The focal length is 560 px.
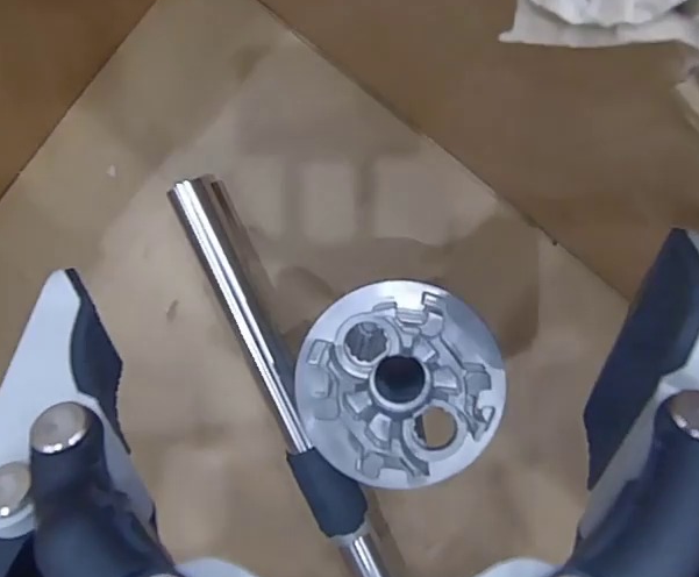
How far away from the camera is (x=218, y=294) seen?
20.1cm

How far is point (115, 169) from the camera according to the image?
212mm

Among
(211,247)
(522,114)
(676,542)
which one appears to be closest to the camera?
(676,542)

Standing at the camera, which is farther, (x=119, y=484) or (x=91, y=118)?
(x=91, y=118)

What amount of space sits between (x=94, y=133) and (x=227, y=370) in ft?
0.331

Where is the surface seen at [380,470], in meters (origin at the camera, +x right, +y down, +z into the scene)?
(0.009, 0.051, 0.162)

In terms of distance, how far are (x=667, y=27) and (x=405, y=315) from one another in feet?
0.354

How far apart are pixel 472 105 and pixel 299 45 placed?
92 mm

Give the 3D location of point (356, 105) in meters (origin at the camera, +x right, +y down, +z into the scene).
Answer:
(0.002, -0.064, 0.202)

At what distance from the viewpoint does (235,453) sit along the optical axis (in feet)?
0.726

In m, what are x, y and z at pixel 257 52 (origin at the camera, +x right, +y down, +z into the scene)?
(-0.035, -0.084, 0.202)

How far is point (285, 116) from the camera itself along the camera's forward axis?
0.205 meters

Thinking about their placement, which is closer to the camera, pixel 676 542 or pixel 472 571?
pixel 676 542

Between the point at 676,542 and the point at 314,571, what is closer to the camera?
the point at 676,542

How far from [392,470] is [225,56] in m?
0.152

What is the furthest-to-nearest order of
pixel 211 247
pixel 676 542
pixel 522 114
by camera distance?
pixel 211 247 → pixel 522 114 → pixel 676 542

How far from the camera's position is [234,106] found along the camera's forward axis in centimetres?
20.6

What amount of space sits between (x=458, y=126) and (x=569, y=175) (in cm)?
4.1

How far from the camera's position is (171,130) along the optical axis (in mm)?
209

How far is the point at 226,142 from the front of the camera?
0.208 meters

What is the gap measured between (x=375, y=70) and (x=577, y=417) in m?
0.145

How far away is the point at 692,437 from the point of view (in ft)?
0.238

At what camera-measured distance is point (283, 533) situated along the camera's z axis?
223 mm
